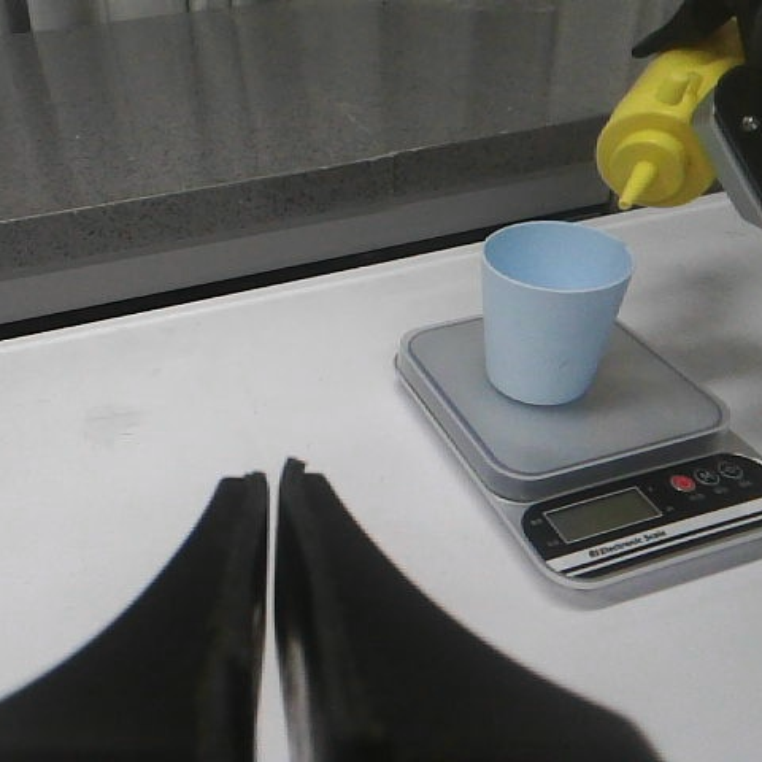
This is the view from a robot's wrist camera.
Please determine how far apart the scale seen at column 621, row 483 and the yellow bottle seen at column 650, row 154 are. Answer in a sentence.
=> The Euclidean distance from the scale seen at column 621, row 483 to the yellow bottle seen at column 650, row 154 measures 6.7 inches.
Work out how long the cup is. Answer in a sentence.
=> From one end to the other, the cup is roughly 3.9 inches.
